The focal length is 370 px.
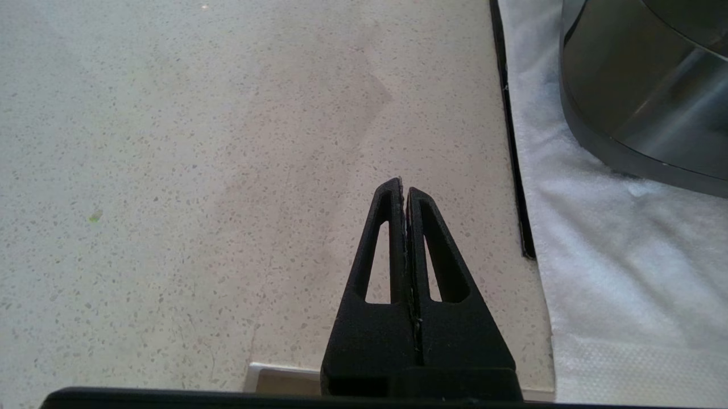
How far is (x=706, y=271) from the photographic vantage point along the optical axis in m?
0.304

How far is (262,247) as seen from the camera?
0.309 m

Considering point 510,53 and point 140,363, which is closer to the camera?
point 140,363

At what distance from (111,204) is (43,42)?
26.1 cm

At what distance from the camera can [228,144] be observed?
36.0cm

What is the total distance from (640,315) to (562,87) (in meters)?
0.200

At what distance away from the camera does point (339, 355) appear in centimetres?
7.4

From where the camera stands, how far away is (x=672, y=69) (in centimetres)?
23.6

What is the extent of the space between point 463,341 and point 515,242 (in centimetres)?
26.7

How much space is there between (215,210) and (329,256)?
0.108 m

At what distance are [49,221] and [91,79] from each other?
174 mm

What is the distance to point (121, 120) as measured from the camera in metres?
0.371

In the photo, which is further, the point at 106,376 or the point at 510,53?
the point at 510,53

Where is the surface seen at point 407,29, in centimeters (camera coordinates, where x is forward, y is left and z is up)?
(46.3, -5.4, 22.5)

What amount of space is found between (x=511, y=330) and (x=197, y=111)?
35.8 centimetres

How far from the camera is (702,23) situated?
214 mm

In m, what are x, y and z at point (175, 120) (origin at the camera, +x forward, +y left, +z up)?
(0.372, 0.190, 0.089)

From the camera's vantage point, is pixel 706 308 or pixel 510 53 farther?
pixel 510 53

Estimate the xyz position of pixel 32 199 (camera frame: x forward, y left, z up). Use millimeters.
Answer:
(325, 293, 8)

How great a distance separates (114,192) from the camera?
33.0 centimetres

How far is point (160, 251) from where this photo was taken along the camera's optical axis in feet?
0.998
